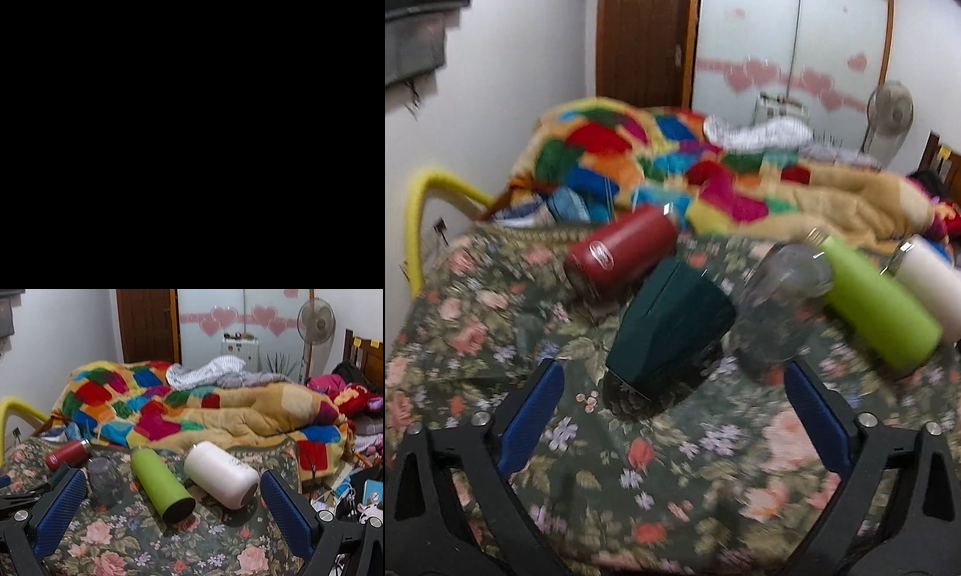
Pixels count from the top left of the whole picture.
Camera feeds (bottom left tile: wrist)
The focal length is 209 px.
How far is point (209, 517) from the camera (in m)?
0.343
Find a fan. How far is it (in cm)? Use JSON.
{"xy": [315, 322], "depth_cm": 130.8}
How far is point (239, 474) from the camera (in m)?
0.323
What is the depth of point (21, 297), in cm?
113.1
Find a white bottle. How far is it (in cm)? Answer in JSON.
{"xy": [220, 475], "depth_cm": 33.8}
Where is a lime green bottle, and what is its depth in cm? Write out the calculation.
Location: (161, 484)
Edge pixels: (146, 494), (173, 473)
Size in pixels = sqrt((173 - 146)^2 + (494 - 473)^2) = 34 px
True size ≈ 6.2 cm
Distance from the camera = focal length * true size / size in pixels = 209 * 6.2 / 34 = 38.1 cm
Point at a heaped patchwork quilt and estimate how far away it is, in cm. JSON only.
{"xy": [177, 406], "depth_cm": 90.6}
